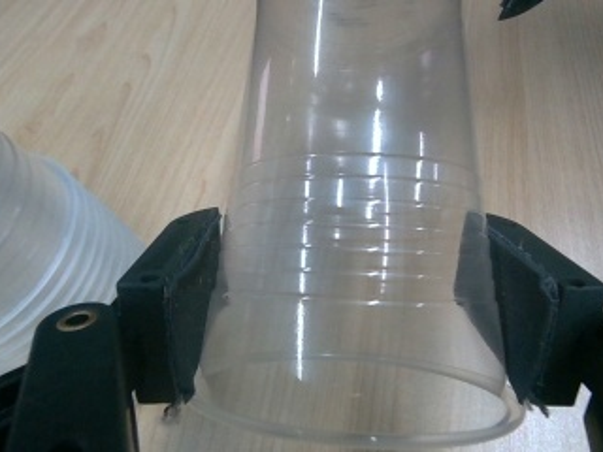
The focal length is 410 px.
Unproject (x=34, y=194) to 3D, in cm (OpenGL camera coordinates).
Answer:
(-7.5, 0.9, -11.3)

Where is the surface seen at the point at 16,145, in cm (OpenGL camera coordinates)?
(-8.2, 2.3, -11.7)

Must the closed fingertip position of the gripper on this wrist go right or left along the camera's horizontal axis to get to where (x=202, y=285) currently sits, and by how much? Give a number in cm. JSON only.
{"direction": "left", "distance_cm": 3.1}

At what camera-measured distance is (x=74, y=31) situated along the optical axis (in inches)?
14.03

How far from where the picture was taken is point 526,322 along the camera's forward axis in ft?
0.240

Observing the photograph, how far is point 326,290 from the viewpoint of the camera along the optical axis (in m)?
0.070

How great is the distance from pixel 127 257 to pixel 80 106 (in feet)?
0.669

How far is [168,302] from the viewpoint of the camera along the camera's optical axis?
7.0cm

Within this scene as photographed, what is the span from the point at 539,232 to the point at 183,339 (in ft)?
0.568

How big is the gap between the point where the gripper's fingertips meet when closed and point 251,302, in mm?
42

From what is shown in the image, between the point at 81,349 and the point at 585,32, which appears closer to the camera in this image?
the point at 81,349

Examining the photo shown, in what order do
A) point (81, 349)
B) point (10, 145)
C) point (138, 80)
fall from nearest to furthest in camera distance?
point (81, 349) < point (10, 145) < point (138, 80)

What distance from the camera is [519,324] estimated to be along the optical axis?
0.247ft

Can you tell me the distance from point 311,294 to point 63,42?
38.7 cm

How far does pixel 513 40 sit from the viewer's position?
0.844ft

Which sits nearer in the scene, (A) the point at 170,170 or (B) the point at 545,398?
(B) the point at 545,398

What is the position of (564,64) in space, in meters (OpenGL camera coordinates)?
(0.155, 0.095, -0.239)

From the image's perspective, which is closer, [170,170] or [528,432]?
[528,432]

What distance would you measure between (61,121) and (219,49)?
0.413 ft

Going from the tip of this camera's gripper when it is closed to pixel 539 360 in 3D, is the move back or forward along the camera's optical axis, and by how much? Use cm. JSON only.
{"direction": "back", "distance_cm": 4.1}

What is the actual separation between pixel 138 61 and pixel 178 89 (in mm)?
57

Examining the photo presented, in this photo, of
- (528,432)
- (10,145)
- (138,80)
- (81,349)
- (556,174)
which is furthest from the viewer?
(138,80)

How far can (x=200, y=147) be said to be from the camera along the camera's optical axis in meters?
0.253

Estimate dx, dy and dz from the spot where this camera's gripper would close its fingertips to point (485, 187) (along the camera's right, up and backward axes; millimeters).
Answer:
(81, 26, -91)

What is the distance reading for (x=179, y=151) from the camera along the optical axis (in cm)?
25.5

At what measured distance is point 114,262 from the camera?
0.457 ft

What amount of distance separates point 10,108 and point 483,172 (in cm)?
34.0
